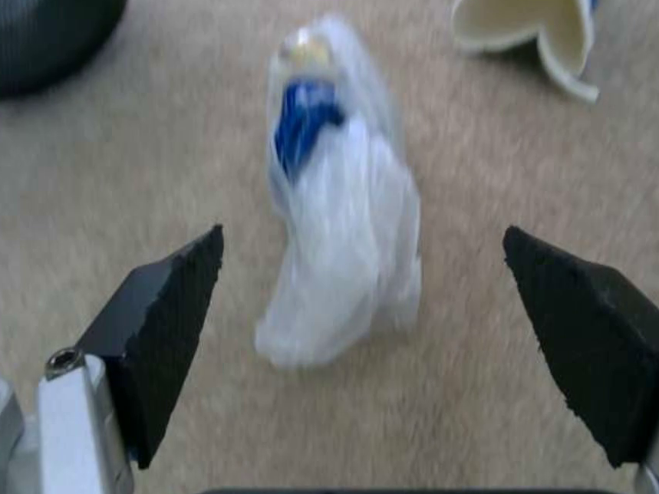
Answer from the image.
Check if point <385, 203> is closer to camera than point <48, 143>. -> yes
Checking: how far is point <341, 172> from my camera right now? In inches, please. Reply in plain English. -> Looks like 6in.
Compute the norm of the vector from point <462, 187> to point <341, 172>. In inches, please. Reply in plain English. -> About 3in.
Does point <176, 435> lie beyond 9in of the camera? -> no
